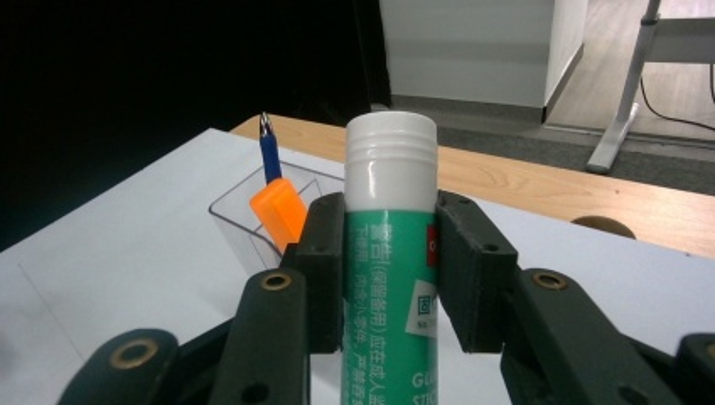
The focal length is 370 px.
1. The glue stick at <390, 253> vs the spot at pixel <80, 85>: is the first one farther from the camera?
No
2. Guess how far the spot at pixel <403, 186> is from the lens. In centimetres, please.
It's about 9.1 centimetres away.
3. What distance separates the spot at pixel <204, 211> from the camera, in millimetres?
412 millimetres or so.
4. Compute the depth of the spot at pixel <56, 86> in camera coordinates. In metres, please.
Looks like 0.821 metres.
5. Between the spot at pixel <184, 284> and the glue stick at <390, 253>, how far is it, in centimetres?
Just about 29.7 centimetres.
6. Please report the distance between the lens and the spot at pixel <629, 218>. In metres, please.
Around 0.311 metres.
